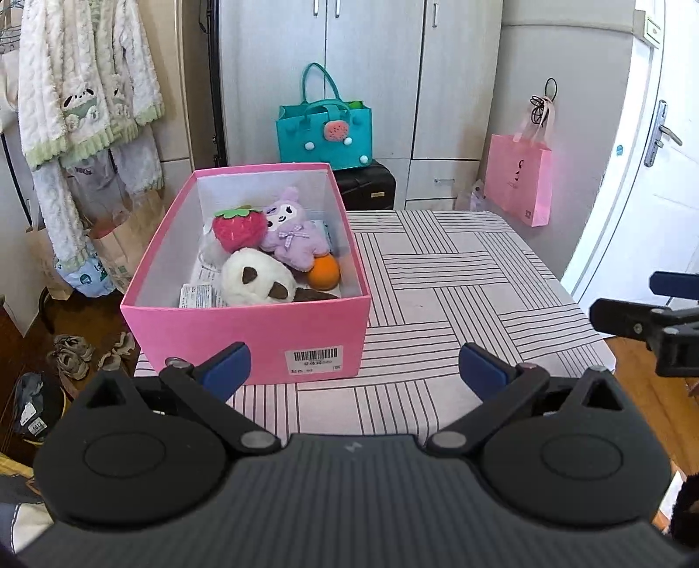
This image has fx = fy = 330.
real distance point (178, 335) to point (517, 204) - 1076 mm
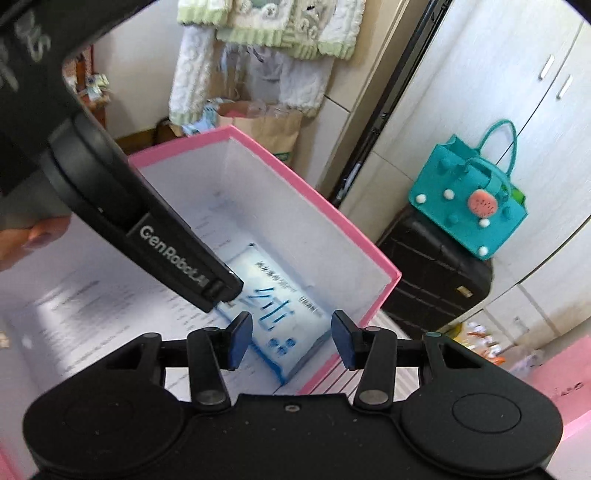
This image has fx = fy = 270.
real distance point (517, 168) to point (489, 128) - 145 mm
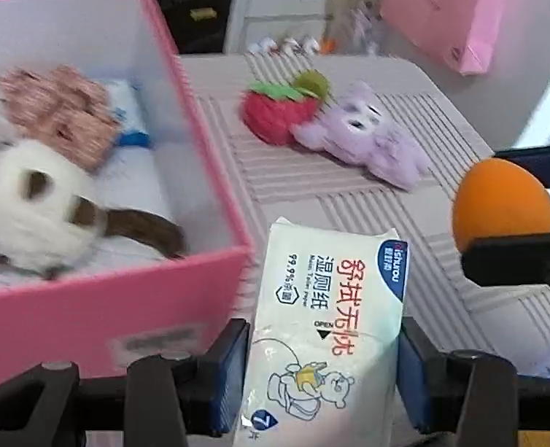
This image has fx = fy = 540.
real distance point (329, 279) to point (17, 265) - 223 mm
